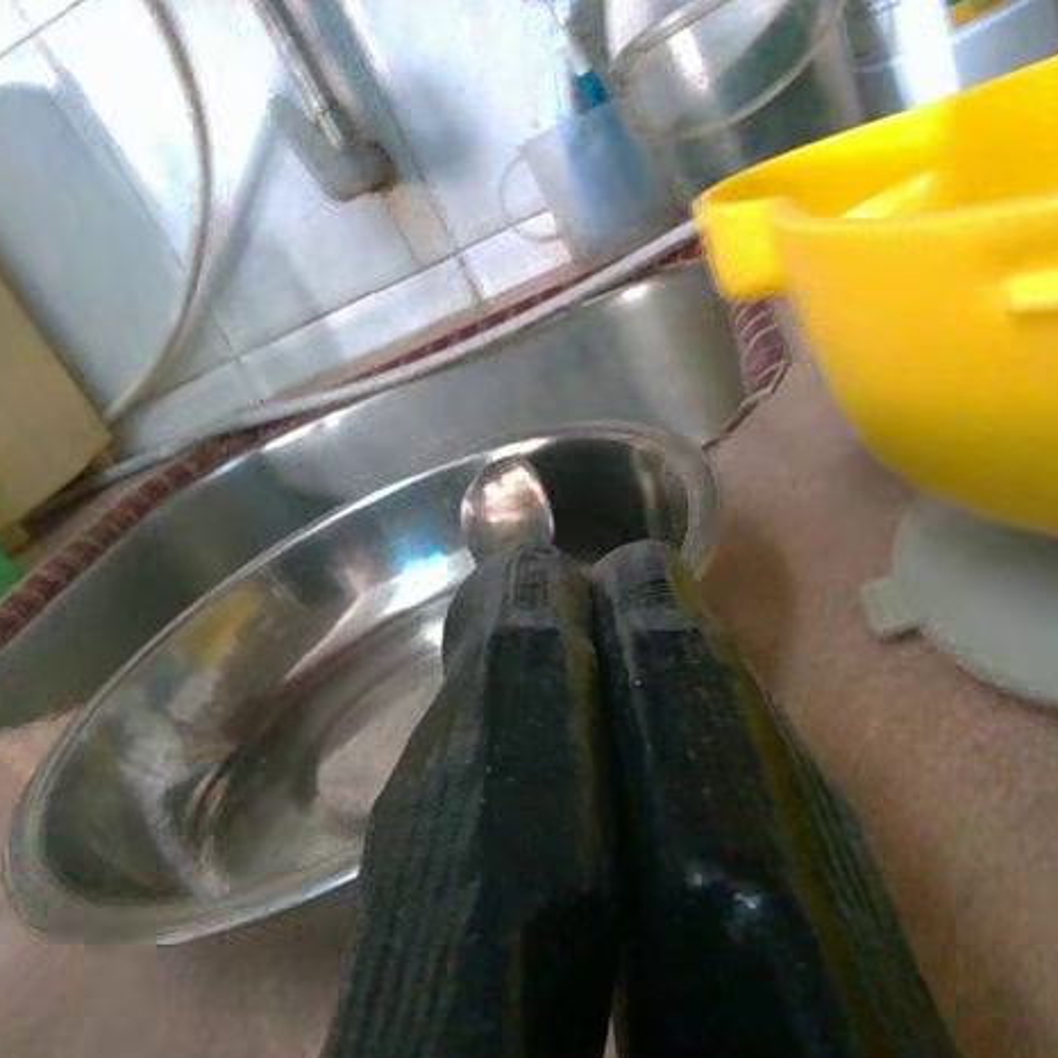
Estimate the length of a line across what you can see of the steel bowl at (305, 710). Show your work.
Physical size ≈ 14.9 cm
Edges: (53, 936), (624, 427)
Size in pixels = √((624 - 53)² + (936 - 427)²) = 765 px
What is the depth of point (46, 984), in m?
0.175
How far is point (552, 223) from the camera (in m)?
0.590
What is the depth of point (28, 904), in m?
0.145
